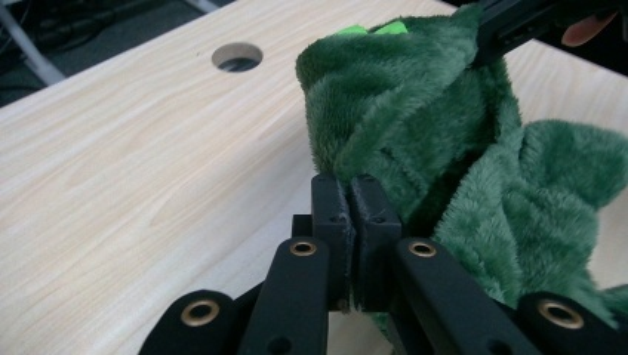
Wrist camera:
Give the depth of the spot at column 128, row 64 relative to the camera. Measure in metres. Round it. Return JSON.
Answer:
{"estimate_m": 0.30}
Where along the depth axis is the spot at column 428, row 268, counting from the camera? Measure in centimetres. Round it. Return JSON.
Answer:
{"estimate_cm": 6}
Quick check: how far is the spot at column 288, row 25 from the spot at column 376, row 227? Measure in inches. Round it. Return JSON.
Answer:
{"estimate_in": 13}
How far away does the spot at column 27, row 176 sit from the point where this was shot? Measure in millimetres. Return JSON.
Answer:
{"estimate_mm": 226}
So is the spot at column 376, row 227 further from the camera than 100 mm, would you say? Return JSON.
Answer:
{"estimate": false}
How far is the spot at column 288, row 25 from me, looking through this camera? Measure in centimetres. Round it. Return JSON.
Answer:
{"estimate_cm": 35}
